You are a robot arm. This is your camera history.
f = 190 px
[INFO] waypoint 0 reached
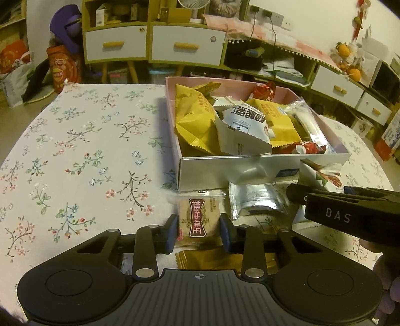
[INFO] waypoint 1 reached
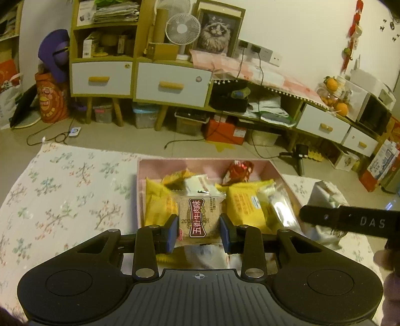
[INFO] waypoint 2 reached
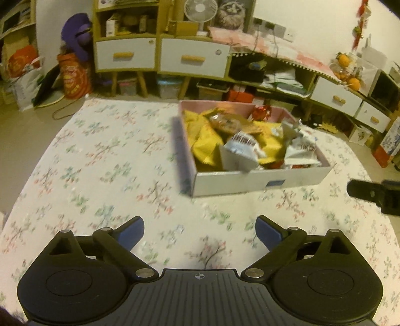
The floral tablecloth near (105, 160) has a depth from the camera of 287 mm.
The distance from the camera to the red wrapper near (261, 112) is 368 mm.
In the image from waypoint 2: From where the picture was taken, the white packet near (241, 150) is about 238 mm away.
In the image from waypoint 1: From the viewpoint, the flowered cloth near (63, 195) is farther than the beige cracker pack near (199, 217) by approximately 103 mm.
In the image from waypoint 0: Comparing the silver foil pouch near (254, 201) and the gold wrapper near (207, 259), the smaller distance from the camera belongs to the gold wrapper.
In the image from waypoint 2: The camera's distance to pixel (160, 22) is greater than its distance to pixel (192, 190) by 481 mm.
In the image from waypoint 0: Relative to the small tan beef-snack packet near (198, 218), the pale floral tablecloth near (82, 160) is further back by 56 mm.
